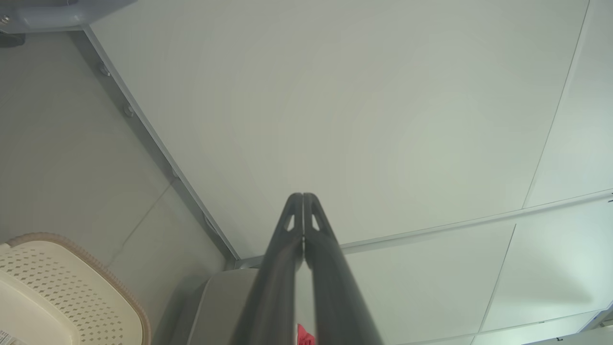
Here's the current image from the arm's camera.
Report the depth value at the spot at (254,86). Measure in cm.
60.0

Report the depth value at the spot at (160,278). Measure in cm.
68.4

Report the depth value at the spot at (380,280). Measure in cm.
111.5

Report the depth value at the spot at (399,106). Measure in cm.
64.6

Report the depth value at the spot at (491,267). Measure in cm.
108.0

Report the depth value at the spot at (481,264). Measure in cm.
106.7

